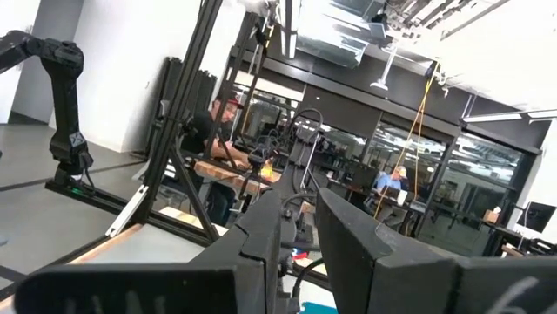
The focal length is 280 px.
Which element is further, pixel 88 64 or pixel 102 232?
pixel 88 64

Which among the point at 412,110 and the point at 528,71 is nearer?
the point at 528,71

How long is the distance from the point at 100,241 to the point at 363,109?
4.122 m

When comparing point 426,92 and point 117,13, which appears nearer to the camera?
point 117,13

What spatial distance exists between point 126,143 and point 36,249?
3462mm

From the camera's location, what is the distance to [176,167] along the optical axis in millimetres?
754

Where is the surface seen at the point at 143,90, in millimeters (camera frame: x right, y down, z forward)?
(-1719, -815, 3611)

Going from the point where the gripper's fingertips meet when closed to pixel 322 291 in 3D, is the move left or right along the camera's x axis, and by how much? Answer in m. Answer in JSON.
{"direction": "right", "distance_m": 0.108}

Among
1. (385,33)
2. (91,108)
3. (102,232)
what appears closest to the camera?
(102,232)

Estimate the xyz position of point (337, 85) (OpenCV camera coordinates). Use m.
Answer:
(0.918, -1.032, 4.296)

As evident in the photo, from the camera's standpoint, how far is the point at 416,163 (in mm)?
4212

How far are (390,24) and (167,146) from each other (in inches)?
130.33

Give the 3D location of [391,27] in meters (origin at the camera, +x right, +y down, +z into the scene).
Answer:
(1.333, -1.471, 3.269)

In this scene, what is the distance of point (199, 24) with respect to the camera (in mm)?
711

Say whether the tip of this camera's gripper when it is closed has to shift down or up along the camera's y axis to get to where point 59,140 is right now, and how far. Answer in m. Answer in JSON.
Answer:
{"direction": "up", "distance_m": 0.052}

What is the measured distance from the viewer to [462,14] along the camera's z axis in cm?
278.0

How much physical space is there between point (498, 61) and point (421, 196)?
2.011 meters

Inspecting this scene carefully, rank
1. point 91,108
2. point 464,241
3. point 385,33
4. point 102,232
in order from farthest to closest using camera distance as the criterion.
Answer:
point 464,241
point 91,108
point 385,33
point 102,232

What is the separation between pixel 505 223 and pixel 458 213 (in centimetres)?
62.2

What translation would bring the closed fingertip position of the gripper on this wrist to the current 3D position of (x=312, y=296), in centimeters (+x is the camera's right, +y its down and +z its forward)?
(7.9, 33.3, 58.7)

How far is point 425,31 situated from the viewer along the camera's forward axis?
10.220ft

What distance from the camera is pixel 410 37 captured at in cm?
331.3

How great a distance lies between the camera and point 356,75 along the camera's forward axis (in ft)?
14.049

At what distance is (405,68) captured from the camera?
4196mm

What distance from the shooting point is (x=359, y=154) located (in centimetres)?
428.4

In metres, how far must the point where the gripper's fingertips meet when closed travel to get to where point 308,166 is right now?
0.402

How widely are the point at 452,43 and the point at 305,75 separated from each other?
6.382 feet
